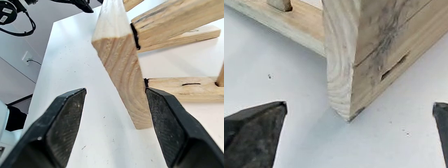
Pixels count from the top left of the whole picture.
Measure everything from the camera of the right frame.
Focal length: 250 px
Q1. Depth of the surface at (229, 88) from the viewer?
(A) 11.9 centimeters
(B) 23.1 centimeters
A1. (B)

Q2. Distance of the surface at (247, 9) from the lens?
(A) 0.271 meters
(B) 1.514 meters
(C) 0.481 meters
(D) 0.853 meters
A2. (A)

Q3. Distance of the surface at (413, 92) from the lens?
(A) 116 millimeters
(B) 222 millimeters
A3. (B)

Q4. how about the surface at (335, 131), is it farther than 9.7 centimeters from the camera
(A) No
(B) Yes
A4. (B)

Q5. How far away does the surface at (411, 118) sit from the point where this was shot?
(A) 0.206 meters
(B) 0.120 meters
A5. (A)

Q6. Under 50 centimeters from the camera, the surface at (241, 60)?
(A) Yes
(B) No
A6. (A)

